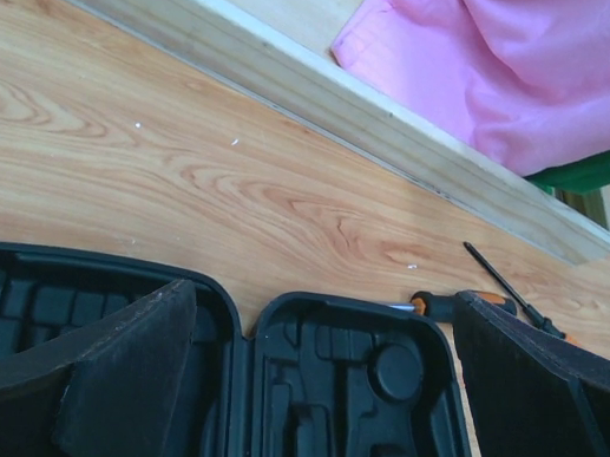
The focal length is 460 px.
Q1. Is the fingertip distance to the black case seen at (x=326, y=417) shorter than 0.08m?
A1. No.

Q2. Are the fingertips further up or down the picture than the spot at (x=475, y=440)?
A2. Up.

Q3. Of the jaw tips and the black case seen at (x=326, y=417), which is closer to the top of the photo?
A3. The jaw tips.

